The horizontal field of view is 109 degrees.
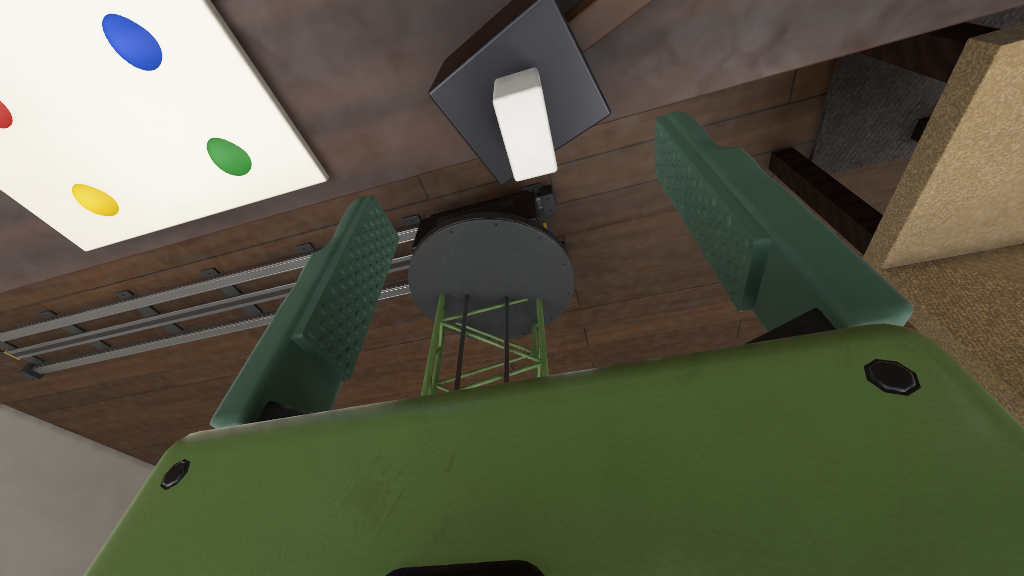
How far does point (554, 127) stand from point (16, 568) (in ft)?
11.71

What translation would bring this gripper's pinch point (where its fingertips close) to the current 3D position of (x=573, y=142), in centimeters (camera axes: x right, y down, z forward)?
(17.6, -37.9, 92.1)

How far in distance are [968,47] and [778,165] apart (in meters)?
0.55

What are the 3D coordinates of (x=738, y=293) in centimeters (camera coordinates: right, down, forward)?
(5.3, 0.1, 8.6)

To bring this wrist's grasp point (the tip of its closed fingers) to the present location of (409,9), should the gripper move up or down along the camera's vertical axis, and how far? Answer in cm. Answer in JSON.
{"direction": "up", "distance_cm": 13.9}

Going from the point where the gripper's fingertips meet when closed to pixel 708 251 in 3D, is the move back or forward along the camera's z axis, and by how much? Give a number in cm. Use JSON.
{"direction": "back", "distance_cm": 4.1}

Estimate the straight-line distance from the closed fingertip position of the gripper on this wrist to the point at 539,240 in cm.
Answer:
84.7

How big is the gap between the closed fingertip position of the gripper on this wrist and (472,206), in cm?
100.3

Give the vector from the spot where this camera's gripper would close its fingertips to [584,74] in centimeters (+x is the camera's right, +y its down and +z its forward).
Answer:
(3.9, -7.5, 5.8)

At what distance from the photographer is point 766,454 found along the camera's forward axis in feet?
0.12

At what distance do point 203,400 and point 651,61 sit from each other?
104.02 inches

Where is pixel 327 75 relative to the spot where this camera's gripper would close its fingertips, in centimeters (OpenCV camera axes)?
(-13.1, -11.1, 12.1)

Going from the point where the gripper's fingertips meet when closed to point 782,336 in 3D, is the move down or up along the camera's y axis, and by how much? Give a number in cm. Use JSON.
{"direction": "down", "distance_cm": 4.7}

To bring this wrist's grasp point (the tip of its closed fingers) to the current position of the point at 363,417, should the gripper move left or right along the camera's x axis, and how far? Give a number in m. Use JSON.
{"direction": "left", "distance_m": 0.022}

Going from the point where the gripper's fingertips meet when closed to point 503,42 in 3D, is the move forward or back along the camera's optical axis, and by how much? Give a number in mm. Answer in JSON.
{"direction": "forward", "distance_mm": 47}

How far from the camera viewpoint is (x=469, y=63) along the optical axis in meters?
0.20

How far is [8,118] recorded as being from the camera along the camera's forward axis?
0.892 feet

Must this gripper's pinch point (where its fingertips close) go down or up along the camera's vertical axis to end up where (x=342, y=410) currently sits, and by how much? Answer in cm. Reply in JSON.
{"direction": "down", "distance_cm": 5.8}

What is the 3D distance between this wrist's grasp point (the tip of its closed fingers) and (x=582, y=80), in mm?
102

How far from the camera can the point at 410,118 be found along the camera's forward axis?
0.928 feet
